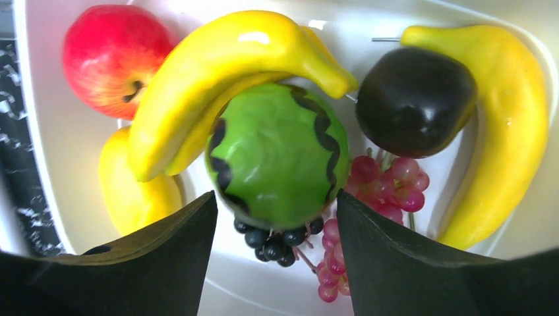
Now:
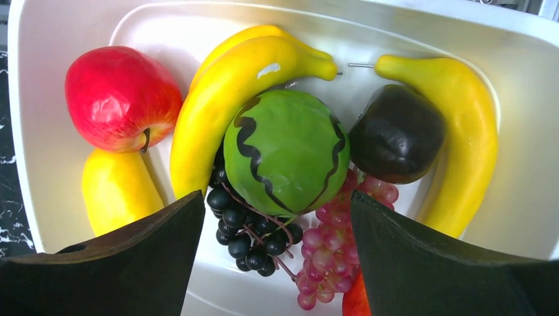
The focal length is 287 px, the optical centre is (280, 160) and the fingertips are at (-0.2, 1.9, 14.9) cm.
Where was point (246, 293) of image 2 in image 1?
[266, 282]
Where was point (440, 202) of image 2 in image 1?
[472, 191]
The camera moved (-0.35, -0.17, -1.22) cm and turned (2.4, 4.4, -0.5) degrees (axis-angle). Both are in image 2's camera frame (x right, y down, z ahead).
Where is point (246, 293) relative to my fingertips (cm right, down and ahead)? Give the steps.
In image 1: (266, 282)
Lens distortion: small
With the camera's turn undone = (266, 282) rotated by (-2.4, -4.4, 0.5) degrees = (242, 297)
Shift in x = 242 - 246 = -4 px, too small to triangulate
Depth: about 28.7 cm
Right of the camera = (x - centre x) * depth / focal length = (246 - 280) * 28.7 / 287 = -3.4 cm
Down from the camera = (y - centre y) * depth / focal length = (293 - 160) * 28.7 / 287 = 13.3 cm
From the fingertips = (right, down, depth) - fingertips = (-3.4, 13.3, 28.7) - (-0.2, 1.9, 14.9) = (-3.2, 11.4, 13.8) cm
Between the fingers? no
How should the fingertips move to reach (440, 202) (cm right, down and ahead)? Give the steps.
In image 1: (472, 191)
Lens distortion: small
With the camera's turn undone = (472, 191) rotated by (-2.4, -4.4, 0.5) degrees = (442, 203)
Shift in x = 442 - 440 = 2 px, too small to triangulate
Depth: about 20.2 cm
Right of the camera = (x - centre x) * depth / focal length = (440 - 280) * 20.2 / 287 = 11.3 cm
Down from the camera = (y - centre y) * depth / focal length = (202 - 160) * 20.2 / 287 = 3.0 cm
From the fingertips = (right, down, depth) - fingertips = (11.3, 3.0, 20.2) - (-0.2, 1.9, 14.9) = (11.5, 1.1, 5.3) cm
Between the fingers? no
